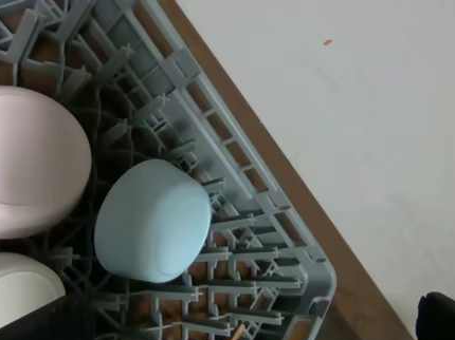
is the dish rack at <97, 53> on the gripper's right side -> no
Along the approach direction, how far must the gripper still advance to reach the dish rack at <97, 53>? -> Moving straight along its axis, the tool tip reaches the level of the dish rack at <97, 53> after 34 centimeters.
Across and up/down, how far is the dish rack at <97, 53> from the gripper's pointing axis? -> The sideways and vertical offset from the gripper's axis to the dish rack at <97, 53> is 17 centimeters left and 4 centimeters up.
